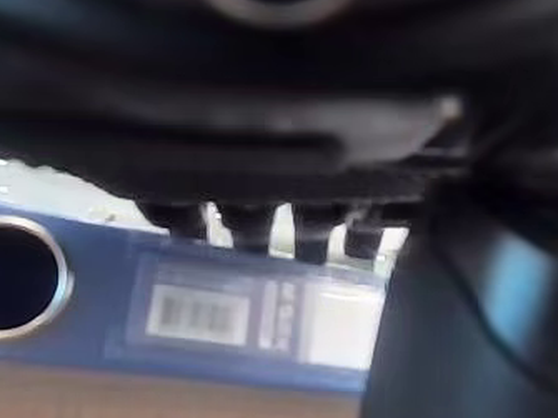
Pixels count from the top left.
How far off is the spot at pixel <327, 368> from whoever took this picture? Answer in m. That's 0.101m.
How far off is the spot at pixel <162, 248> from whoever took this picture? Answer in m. That's 0.100m.
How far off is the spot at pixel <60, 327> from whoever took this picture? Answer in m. That's 0.090m.
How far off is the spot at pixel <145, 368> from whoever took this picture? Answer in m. That's 0.092m.
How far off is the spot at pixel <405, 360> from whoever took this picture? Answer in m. That's 0.063m.
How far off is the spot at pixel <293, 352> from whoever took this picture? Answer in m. That's 0.101m.
